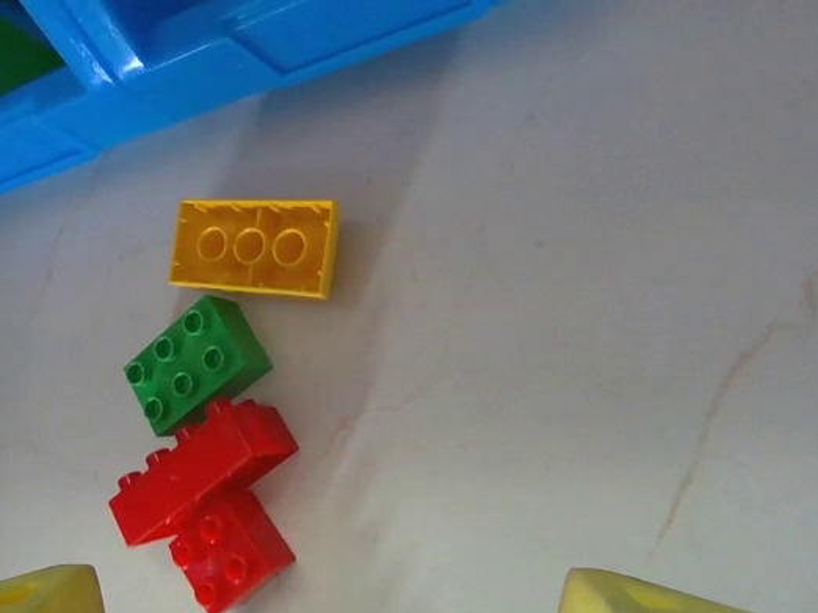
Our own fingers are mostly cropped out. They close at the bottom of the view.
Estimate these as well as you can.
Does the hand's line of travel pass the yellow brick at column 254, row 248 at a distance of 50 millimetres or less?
yep
